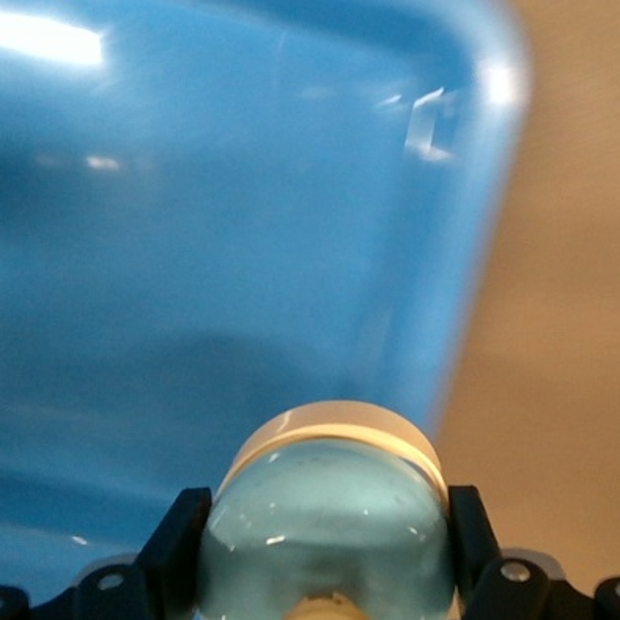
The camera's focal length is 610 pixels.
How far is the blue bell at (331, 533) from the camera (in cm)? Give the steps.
True size ≈ 5.2 cm
Endpoints: (203, 533), (449, 533)
Size in pixels = 449 - 203 = 246 px
Distance from the camera = focal length · true size / size in pixels = 610 · 5.2 / 246 = 12.9 cm
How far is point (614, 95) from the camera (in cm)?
21.6
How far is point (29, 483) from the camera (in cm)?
24.2
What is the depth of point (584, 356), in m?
0.240
